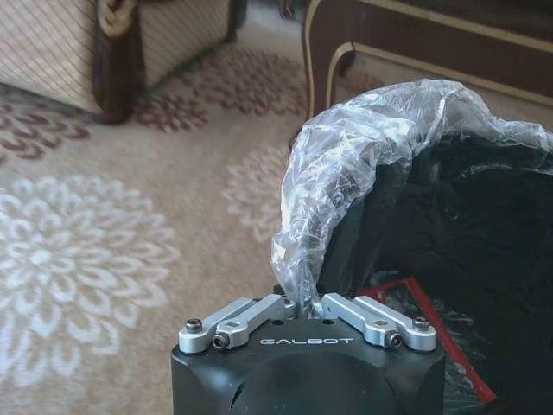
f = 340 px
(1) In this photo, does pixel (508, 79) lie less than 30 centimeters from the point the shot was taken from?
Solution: no
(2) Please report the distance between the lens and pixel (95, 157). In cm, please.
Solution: Close to 79.8 centimeters.
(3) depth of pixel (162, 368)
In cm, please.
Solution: I'd estimate 49.3 centimeters.
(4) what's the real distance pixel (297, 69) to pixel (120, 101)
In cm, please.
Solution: Approximately 82.2 centimeters.
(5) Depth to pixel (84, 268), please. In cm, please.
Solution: It's roughly 58.7 centimeters from the lens.
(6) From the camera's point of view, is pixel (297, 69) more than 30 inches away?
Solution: yes
